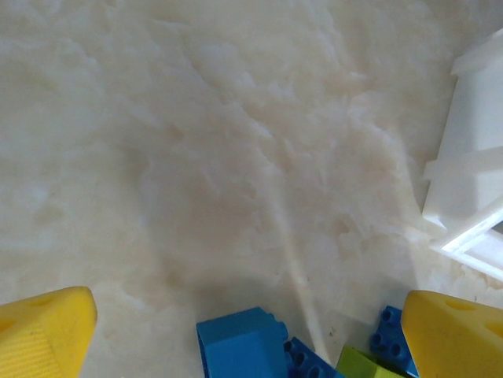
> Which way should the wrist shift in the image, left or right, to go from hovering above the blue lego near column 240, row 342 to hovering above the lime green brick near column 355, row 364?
right
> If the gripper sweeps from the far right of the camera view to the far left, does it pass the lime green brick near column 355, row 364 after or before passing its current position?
before
